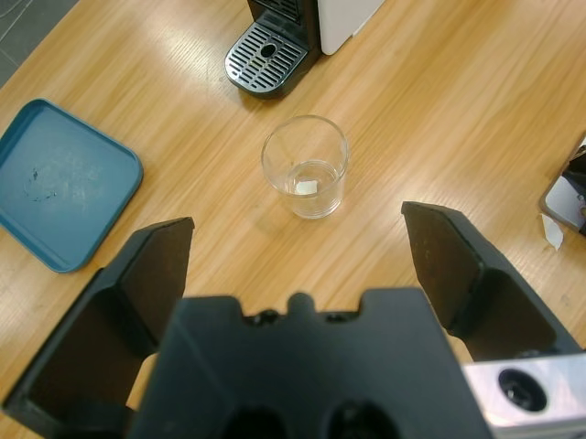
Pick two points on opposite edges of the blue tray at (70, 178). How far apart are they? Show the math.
Physical size ≈ 17.1 cm
Opposite edges: (18, 239), (92, 128)
Size in the image = √((92 − 18)² + (239 − 128)²) = 133 px
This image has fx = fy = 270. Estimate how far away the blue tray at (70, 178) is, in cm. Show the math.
Distance = focal length × physical size / size in the image = 270 × 17.1 / 133 = 34.7 cm
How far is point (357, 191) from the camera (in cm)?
29.3
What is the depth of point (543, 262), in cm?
25.5
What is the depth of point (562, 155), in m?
0.269
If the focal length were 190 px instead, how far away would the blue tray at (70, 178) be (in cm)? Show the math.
Distance = focal length × physical size / size in the image = 190 × 17.1 / 133 = 24.4 cm
